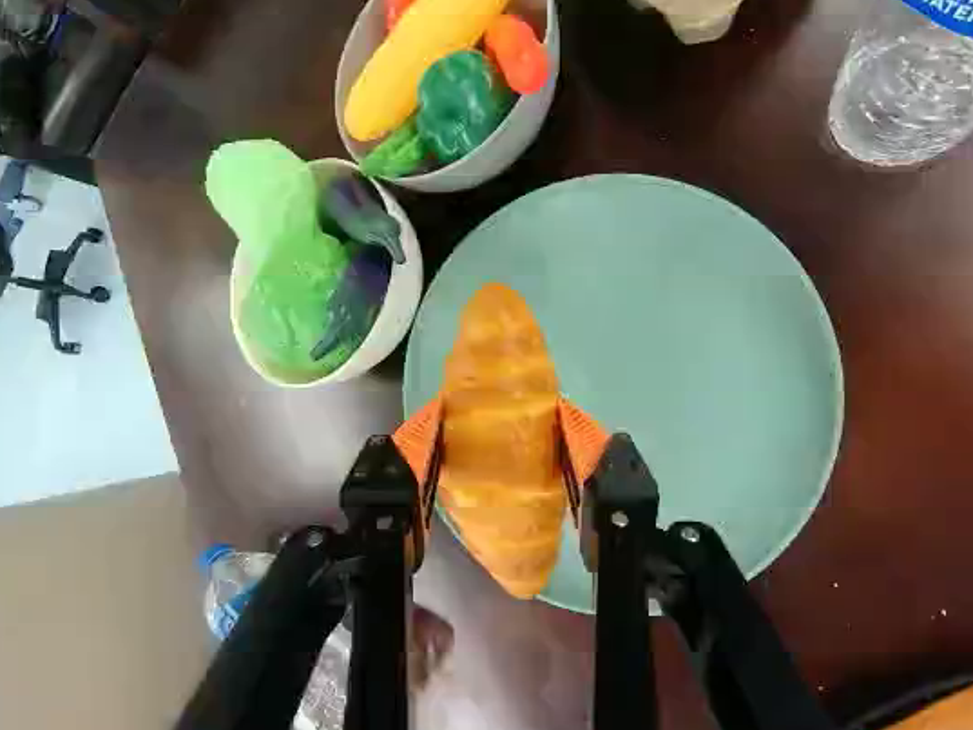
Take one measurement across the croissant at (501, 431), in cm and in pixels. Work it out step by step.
True size ≈ 13.1 cm
Edges: (499, 285), (505, 589)
Apparent size = √((505 − 499)² + (589 − 285)²) = 304 px
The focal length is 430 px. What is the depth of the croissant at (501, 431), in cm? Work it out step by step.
Distance = focal length × true size ÷ apparent size = 430 × 13.1 ÷ 304 = 18.5 cm
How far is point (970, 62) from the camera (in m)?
0.142
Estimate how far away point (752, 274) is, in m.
0.225
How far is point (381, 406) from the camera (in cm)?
33.8
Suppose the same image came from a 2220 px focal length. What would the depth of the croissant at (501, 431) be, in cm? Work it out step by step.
Distance = focal length × true size ÷ apparent size = 2220 × 13.1 ÷ 304 = 95.7 cm
